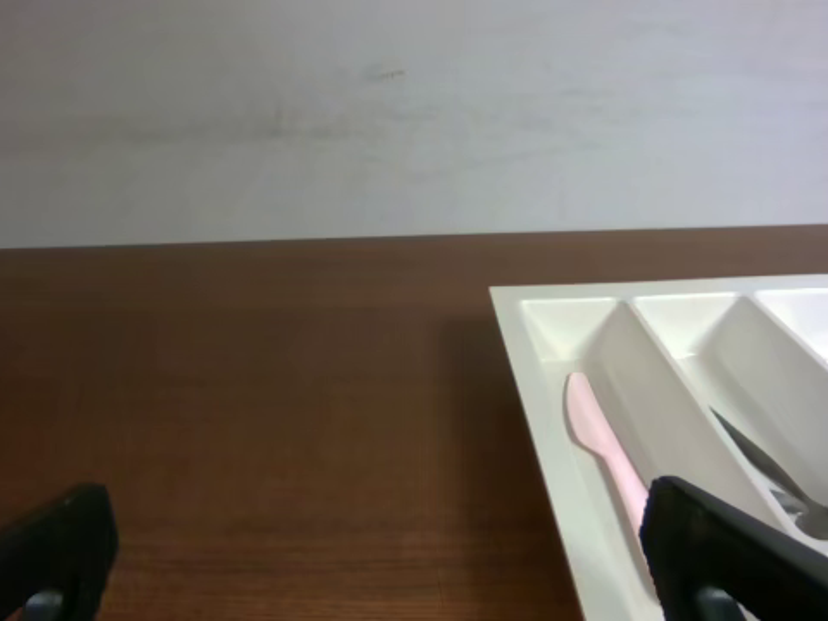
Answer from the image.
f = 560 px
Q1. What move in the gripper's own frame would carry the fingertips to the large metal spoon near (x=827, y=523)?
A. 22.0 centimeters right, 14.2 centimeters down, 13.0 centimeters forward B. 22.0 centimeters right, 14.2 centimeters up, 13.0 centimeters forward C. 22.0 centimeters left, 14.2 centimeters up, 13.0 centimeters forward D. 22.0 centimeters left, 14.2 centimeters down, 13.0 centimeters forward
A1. A

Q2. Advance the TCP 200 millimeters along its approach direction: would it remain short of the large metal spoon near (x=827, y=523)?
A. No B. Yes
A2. A

